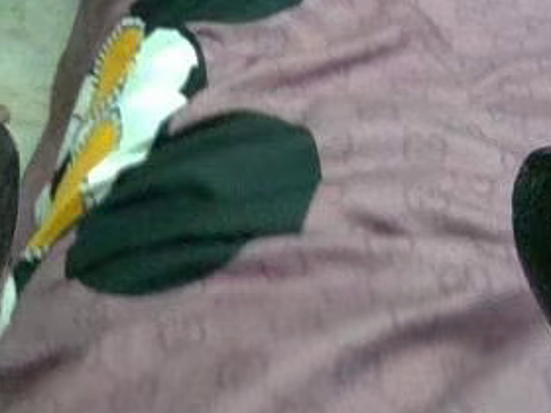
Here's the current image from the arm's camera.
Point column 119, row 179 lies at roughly 12 inches from the camera.
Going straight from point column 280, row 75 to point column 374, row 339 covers 5 inches.
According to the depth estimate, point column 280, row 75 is 13 inches from the camera.
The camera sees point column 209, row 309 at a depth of 10 inches.
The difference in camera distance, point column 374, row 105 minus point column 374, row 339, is 3 inches.
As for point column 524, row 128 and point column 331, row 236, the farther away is point column 524, row 128.
